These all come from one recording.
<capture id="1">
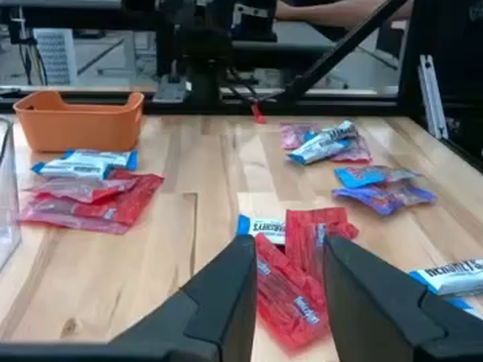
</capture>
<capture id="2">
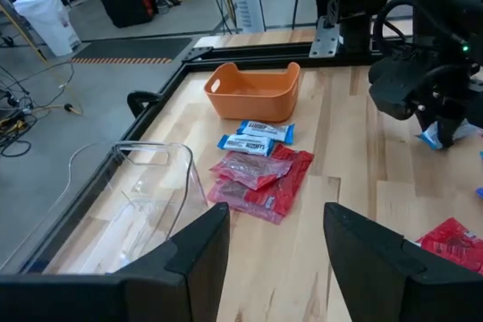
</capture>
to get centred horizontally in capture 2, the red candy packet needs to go left.
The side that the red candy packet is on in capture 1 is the right.
